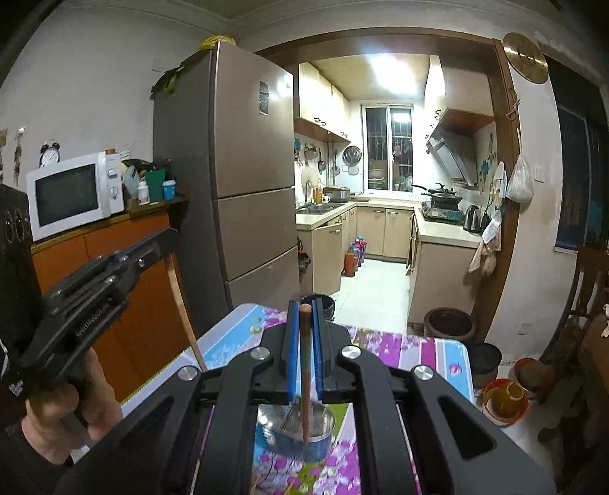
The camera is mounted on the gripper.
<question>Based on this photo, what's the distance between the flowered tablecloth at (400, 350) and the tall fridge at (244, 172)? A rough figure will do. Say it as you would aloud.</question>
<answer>eighty-eight centimetres</answer>
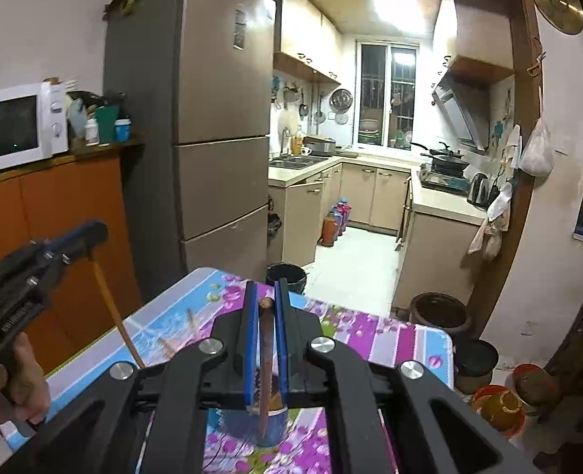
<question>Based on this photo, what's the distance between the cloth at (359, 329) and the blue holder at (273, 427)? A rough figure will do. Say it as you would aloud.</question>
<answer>thirty-nine centimetres</answer>
